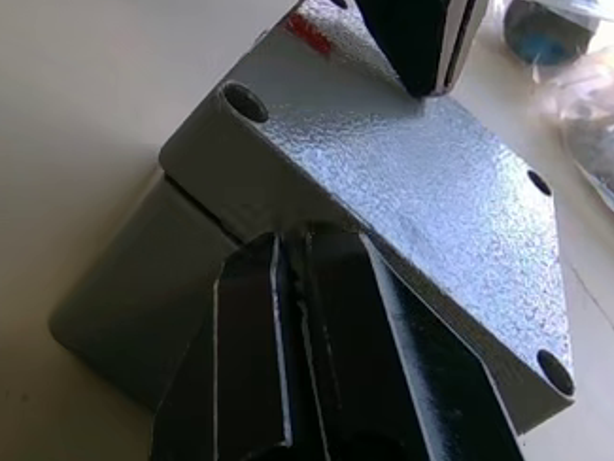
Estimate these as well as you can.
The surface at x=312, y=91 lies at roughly 123 millimeters from the camera.
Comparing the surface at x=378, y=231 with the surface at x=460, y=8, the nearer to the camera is the surface at x=378, y=231.
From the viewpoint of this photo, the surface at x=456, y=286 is 113 millimeters away.
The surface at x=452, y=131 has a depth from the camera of 153 millimeters.
